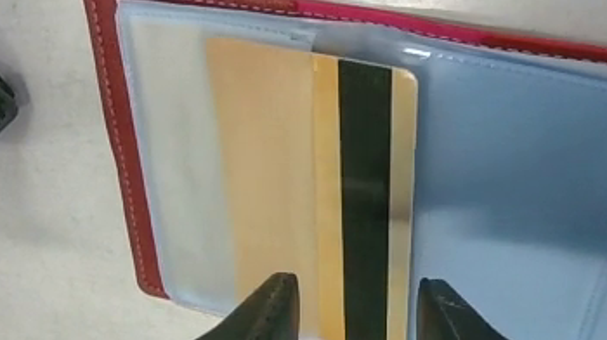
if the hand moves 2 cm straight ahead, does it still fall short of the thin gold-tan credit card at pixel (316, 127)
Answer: Yep
